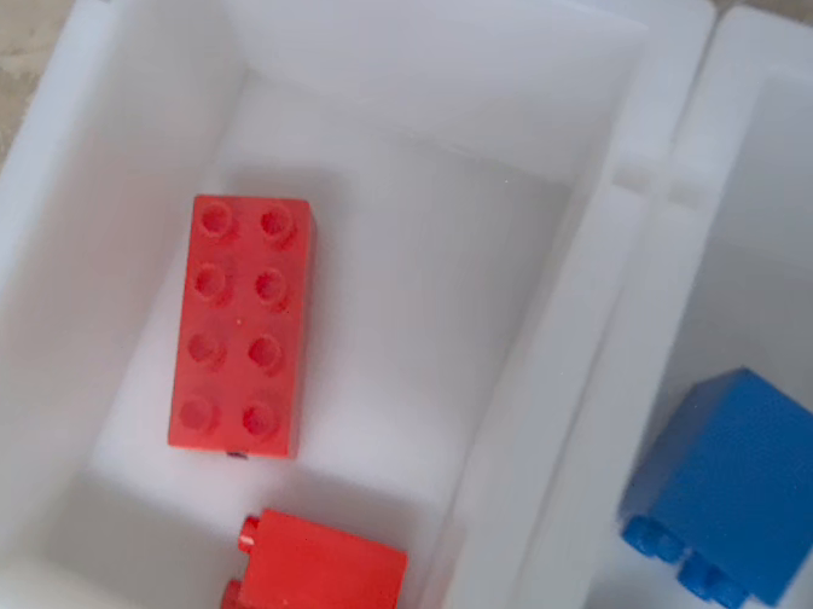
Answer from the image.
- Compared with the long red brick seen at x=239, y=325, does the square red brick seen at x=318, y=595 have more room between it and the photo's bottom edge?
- no
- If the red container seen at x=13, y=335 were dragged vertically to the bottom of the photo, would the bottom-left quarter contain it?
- yes
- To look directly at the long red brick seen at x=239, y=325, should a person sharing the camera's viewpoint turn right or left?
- left
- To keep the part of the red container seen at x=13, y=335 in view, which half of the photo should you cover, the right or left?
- right
